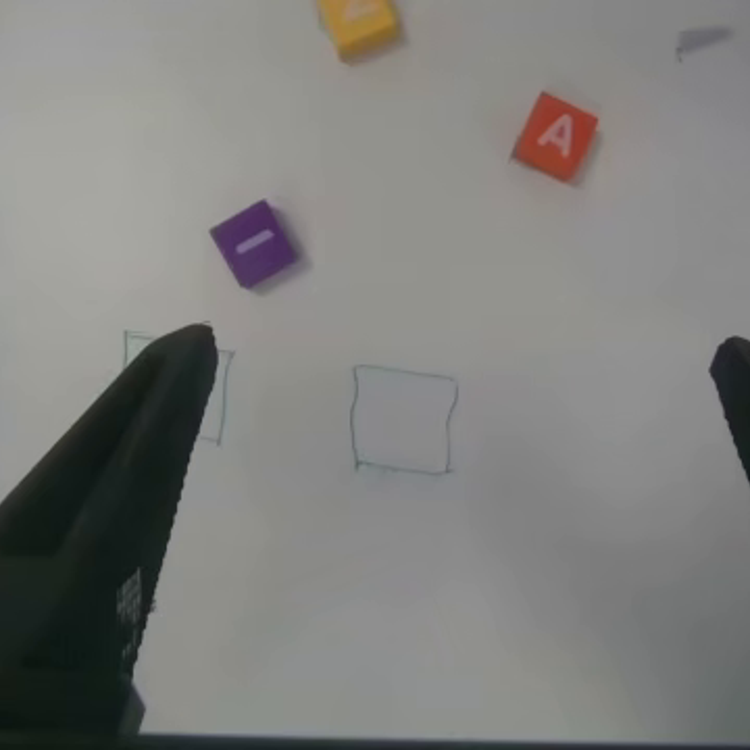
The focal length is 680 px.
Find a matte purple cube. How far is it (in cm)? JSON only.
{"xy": [253, 240], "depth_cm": 30.6}
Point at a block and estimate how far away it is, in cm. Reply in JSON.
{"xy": [553, 146], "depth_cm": 31.0}
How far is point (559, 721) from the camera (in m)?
0.338
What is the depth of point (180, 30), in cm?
31.5
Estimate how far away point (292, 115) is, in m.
0.319
